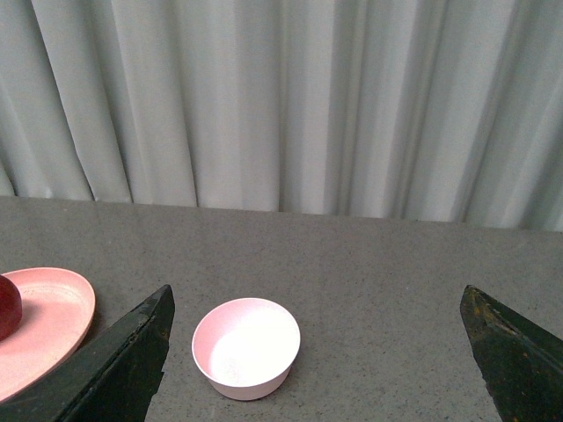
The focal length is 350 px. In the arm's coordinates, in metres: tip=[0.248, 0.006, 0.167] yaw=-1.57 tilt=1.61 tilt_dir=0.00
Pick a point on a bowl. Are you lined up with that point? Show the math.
Bowl: at (244, 342)
Spot straight below the gripper: below the image
Gap right in the image ~ -0.061 m
Gap up in the image ~ 0.242 m
Image right, in the arm's axes = (cos(yaw), sin(yaw)) = (cos(-1.57), sin(-1.57)) = (0.001, -1.000)
Image up, in the arm's axes = (-sin(yaw), cos(yaw)) = (1.000, 0.001)
Move = gap right * image right + gap up * image up = -0.061 * (0.001, -1.000) + 0.242 * (1.000, 0.001) = (0.242, 0.061) m
Target = tip + move = (0.248, 0.006) + (0.242, 0.061) = (0.490, 0.067) m
Length of the move = sqrt(0.242**2 + 0.061**2) = 0.250 m
Lined up (within 0.02 m)? 0.250 >= 0.02, so no
